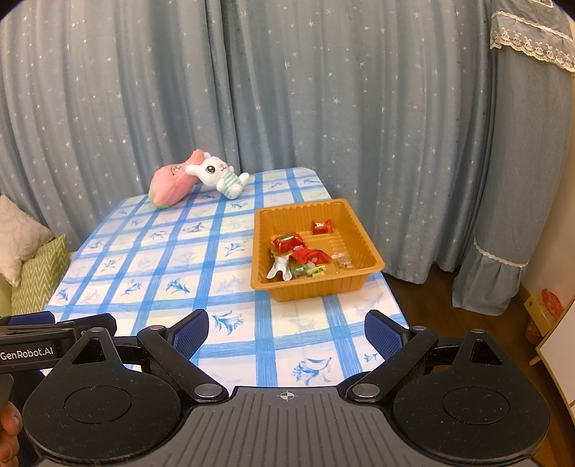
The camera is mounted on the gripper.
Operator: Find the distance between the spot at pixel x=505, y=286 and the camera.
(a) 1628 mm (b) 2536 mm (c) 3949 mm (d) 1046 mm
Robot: d
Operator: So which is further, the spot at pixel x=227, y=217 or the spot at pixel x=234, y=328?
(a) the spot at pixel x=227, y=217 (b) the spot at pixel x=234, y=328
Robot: a
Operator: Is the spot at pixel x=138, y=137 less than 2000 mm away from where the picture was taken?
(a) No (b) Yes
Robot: b
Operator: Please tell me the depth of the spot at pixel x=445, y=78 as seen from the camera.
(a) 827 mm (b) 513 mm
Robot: a
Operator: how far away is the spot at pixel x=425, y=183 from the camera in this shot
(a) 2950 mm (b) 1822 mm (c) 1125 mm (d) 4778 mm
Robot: c
